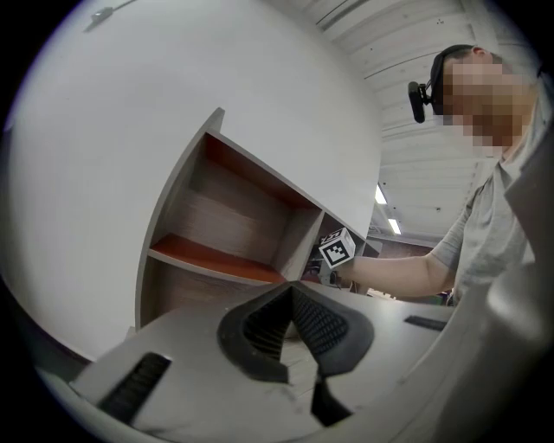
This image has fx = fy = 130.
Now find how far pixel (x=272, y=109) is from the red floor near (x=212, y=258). 0.477 m or so.
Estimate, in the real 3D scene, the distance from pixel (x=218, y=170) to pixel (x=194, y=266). Roughly 0.235 m.
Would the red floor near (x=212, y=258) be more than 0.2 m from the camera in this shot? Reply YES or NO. YES.
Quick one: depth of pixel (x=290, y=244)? Its depth is about 0.372 m.
